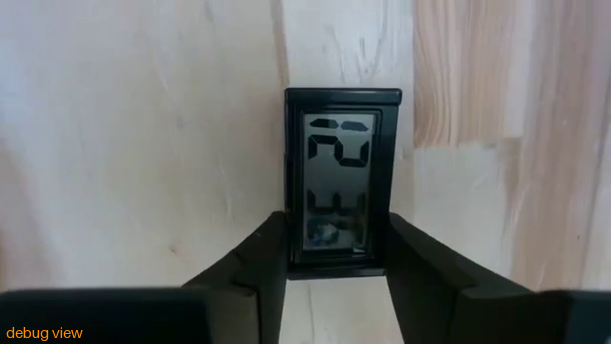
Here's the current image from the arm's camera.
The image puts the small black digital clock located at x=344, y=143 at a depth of 10 cm.
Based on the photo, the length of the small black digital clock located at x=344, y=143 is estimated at 6 cm.
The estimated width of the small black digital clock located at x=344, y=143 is 3 cm.
